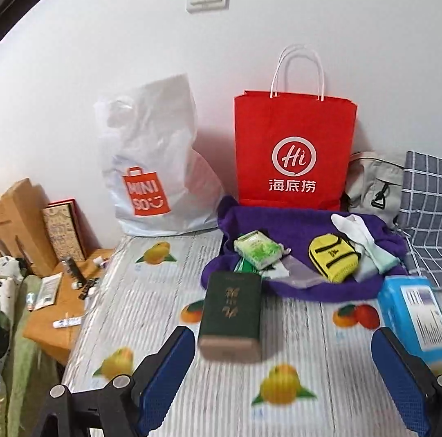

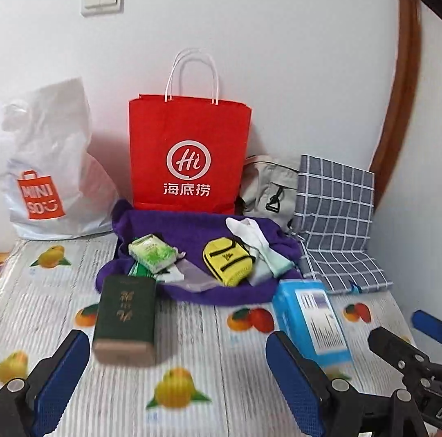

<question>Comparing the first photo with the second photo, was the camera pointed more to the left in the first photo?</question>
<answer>Yes</answer>
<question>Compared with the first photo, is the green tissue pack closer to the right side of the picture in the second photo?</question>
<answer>No</answer>
